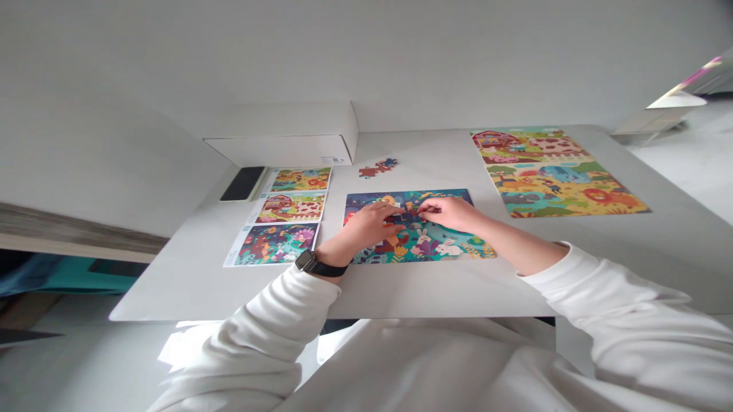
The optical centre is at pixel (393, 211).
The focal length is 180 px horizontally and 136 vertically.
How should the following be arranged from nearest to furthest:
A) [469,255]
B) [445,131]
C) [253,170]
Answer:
1. [469,255]
2. [253,170]
3. [445,131]

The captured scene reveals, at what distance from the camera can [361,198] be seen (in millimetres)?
462

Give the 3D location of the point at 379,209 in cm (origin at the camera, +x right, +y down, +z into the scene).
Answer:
(-2.7, -0.5, 35.1)

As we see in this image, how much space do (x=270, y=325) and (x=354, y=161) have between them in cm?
51.1

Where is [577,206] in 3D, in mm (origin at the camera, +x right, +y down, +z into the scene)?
(439, -15, 431)

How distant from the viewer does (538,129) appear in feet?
2.058

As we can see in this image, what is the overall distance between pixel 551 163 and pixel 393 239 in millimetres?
542

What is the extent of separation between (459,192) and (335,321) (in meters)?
0.520

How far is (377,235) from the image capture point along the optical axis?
32.7 cm

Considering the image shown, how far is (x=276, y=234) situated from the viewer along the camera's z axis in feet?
1.338

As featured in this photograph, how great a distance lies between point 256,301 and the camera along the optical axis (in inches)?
10.34

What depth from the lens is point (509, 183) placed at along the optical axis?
1.567ft

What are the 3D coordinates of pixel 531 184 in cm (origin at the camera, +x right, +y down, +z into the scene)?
(36.0, -9.4, 47.2)

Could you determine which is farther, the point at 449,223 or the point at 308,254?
the point at 449,223

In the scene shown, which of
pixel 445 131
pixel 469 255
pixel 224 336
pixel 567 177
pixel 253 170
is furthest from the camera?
pixel 445 131

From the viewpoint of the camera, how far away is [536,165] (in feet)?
1.699

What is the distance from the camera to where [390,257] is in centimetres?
36.6

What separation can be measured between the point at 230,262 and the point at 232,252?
0.029 meters

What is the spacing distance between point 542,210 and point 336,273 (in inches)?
19.07

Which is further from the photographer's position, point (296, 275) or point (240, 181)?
point (240, 181)

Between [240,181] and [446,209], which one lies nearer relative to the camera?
[446,209]

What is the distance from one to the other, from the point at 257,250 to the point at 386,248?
0.279 metres

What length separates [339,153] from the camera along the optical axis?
1.671 feet
